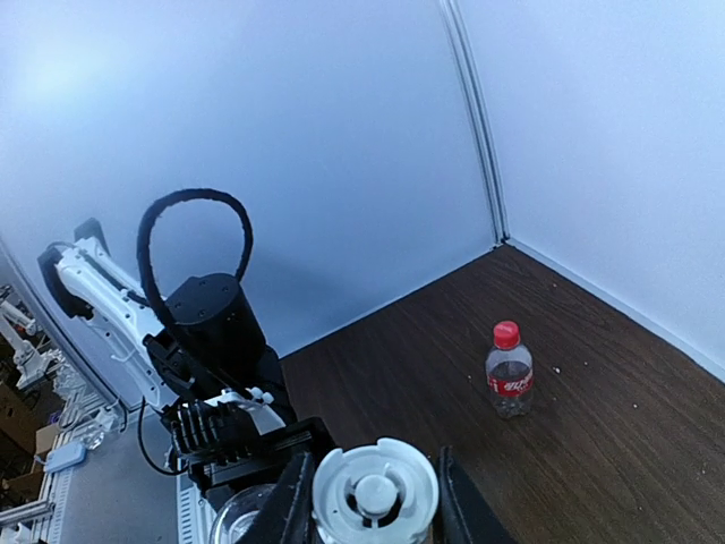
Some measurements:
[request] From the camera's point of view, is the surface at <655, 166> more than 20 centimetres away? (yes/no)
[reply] yes
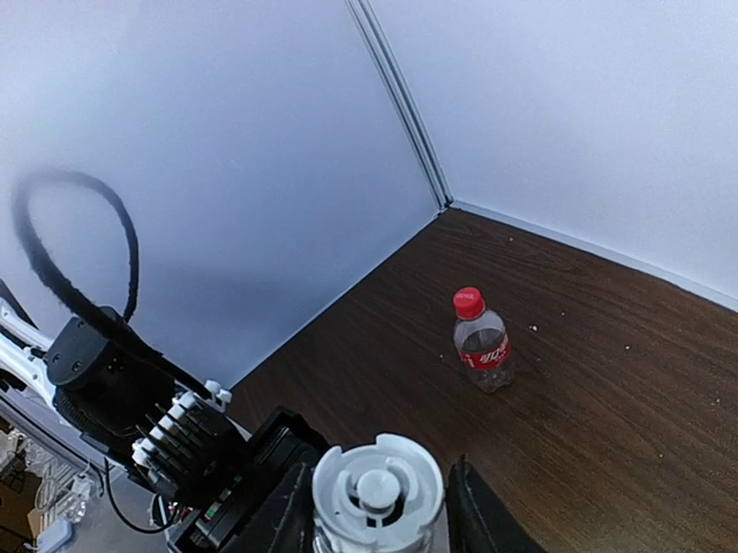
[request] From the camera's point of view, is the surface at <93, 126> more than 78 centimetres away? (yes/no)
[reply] no
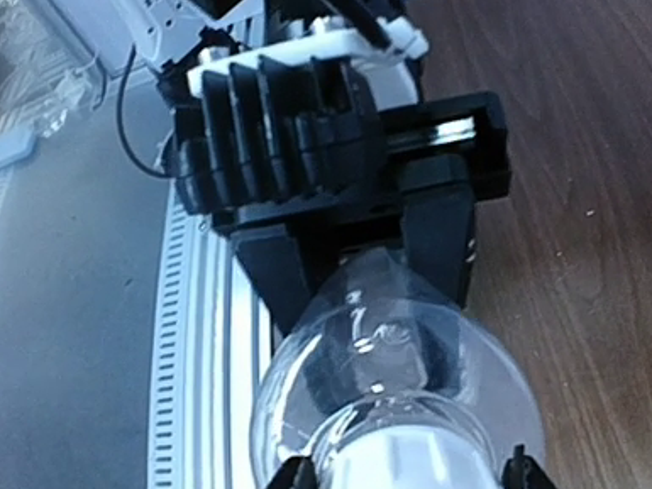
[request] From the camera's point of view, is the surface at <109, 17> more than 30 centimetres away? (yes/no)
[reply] yes
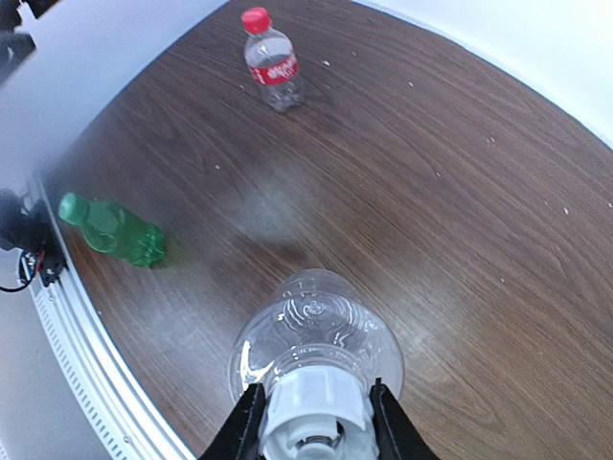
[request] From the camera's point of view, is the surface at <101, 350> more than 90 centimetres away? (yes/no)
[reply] no
